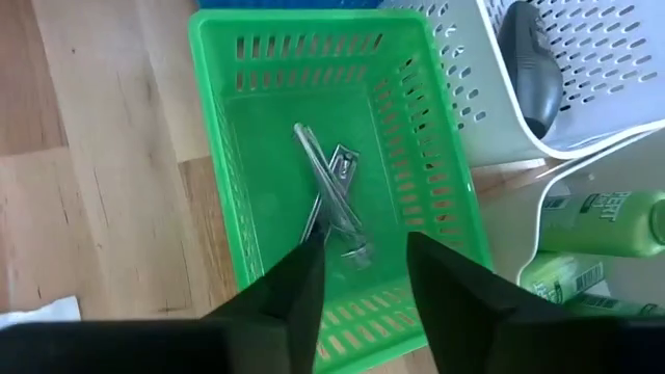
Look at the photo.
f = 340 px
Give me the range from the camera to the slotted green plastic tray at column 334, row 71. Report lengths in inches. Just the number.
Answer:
7.4
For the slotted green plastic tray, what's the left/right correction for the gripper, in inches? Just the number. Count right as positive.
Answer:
-0.5
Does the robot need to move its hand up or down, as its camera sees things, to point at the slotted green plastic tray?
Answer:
up
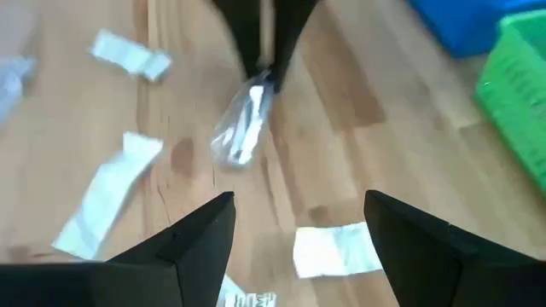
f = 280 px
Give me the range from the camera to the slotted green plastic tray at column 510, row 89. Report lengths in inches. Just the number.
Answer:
7.1
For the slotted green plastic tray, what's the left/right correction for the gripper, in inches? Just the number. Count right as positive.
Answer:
5.6
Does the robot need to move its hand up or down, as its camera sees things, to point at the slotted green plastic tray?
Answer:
up
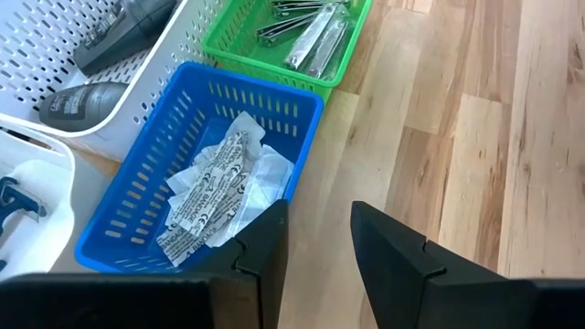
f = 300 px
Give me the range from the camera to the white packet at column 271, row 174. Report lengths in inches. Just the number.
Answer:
8.5
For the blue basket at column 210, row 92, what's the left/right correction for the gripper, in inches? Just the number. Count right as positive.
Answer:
-3.1
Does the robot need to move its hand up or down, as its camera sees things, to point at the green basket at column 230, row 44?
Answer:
up
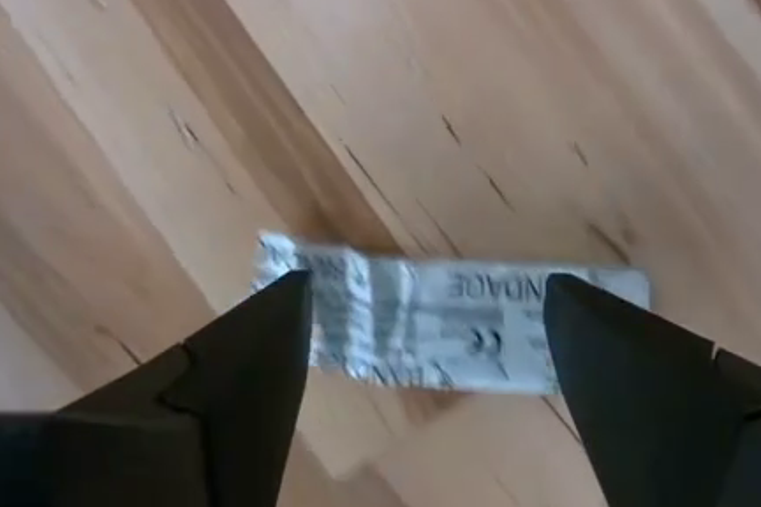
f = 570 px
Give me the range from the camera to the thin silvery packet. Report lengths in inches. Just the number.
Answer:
4.9
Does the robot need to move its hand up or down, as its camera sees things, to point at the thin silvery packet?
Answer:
down
